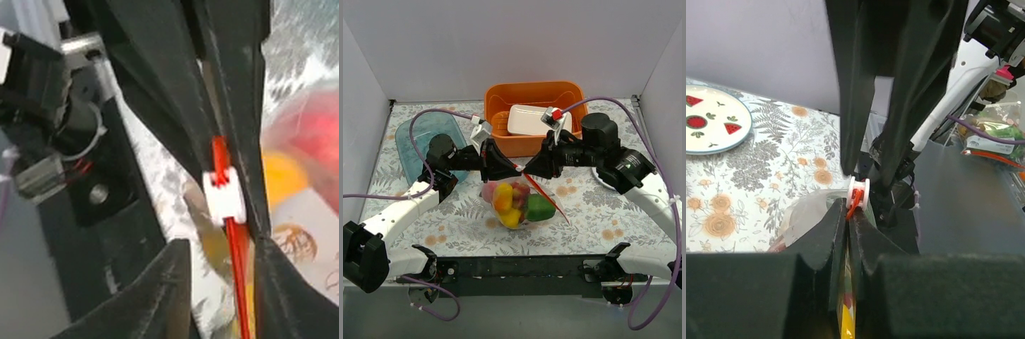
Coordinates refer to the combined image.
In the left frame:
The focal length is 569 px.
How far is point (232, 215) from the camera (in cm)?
16.0
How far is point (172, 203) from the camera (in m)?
0.539
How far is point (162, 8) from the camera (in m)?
0.150
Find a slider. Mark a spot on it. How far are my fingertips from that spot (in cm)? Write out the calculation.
Where the fingertips would meet: at (221, 249), depth ~ 14.9 cm
Slider: at (221, 196), depth ~ 16.0 cm
Forward = object depth - fingertip depth = 16.0 - 14.9 = 1.1 cm
Right of the fingertips ~ 0.0 cm
Down from the fingertips ~ -1.3 cm
Total distance = sqrt(forward**2 + right**2 + down**2) = sqrt(1.1**2 + 0.0**2 + (-1.3)**2) = 1.7 cm
